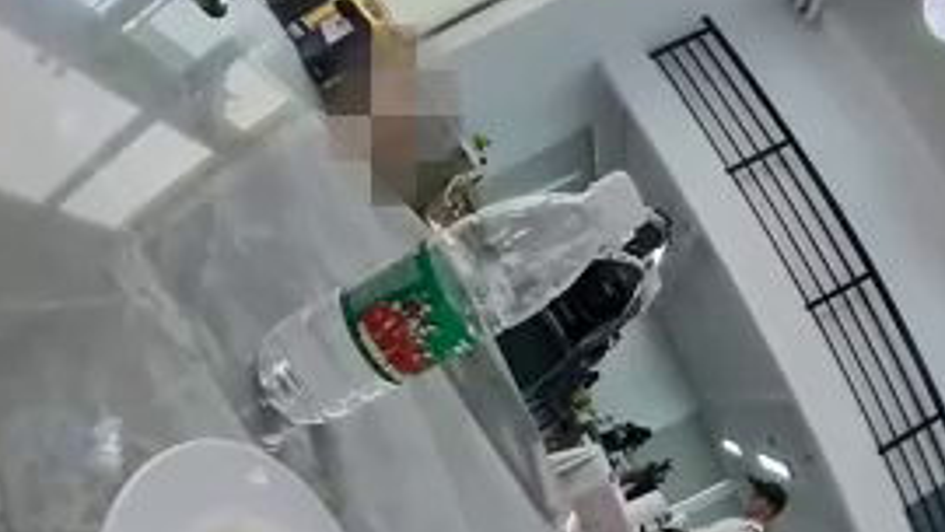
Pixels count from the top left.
the bottle how wide
No need to be exact. Answer: 61 mm
